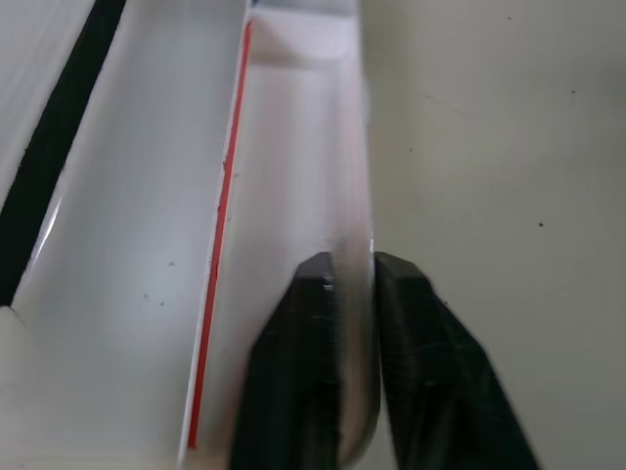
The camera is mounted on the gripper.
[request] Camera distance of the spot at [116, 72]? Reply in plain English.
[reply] The camera depth at the spot at [116, 72] is 12.1 centimeters.
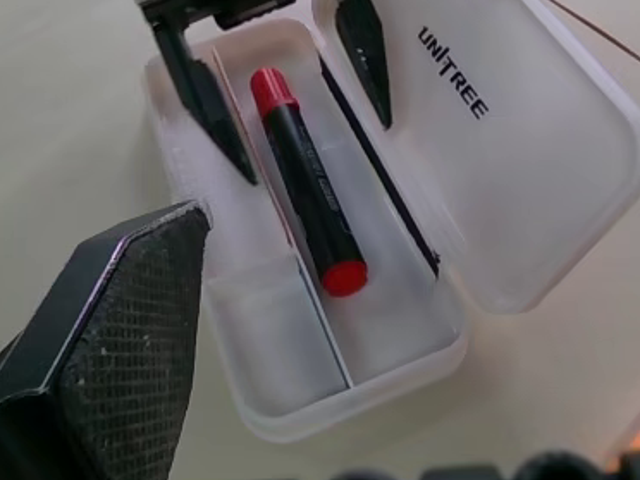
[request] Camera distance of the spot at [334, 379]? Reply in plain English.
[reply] The camera depth at the spot at [334, 379] is 24.4 centimeters.
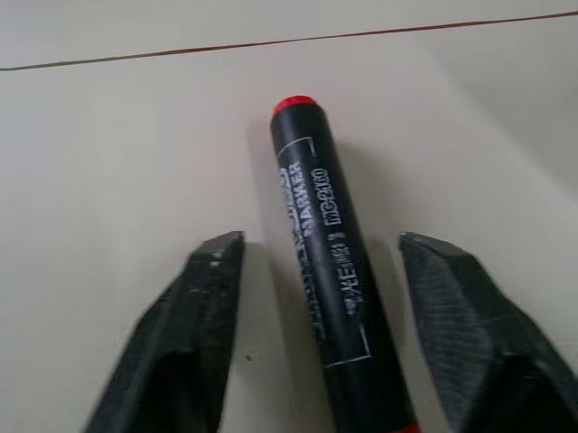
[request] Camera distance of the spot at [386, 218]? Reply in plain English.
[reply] The camera depth at the spot at [386, 218] is 11.2 centimeters.
